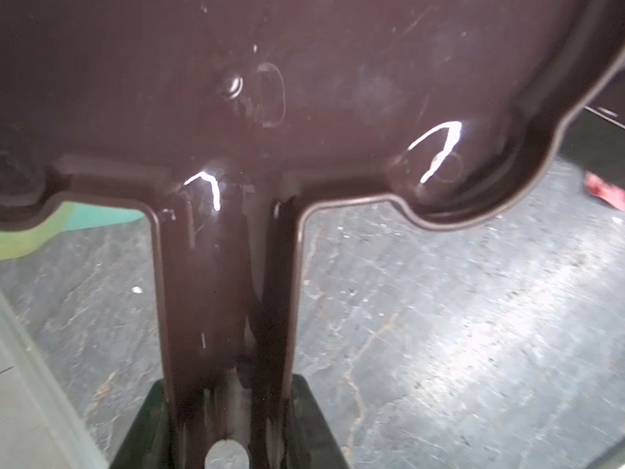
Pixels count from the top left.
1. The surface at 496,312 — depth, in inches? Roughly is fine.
16 inches.
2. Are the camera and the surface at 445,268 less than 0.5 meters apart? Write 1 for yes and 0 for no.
1
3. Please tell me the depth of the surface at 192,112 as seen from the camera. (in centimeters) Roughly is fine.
7 centimeters.
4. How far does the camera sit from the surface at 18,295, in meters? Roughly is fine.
0.40 meters.
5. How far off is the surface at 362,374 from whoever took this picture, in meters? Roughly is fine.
0.40 meters.
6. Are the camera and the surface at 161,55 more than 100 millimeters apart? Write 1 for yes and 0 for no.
0
